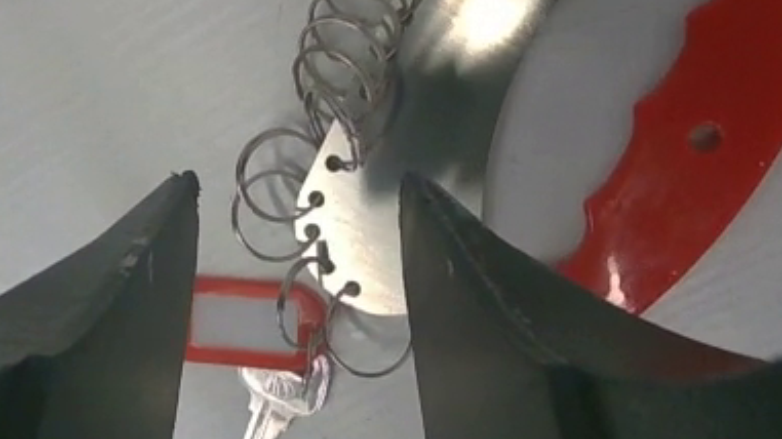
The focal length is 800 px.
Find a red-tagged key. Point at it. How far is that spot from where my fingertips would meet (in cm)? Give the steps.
Where the fingertips would meet: at (296, 197), depth ≈ 14.9 cm
Red-tagged key: at (235, 312), depth ≈ 21.4 cm
Forward = object depth - fingertip depth = 21.4 - 14.9 = 6.5 cm
Right of the fingertips ≈ -1.7 cm
Down from the fingertips ≈ 3.8 cm
Straight-line distance = √(forward² + right² + down²) = √(6.5² + (-1.7)² + 3.8²) = 7.7 cm
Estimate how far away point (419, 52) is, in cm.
19.0
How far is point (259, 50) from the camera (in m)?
0.202
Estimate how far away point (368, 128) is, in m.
0.196
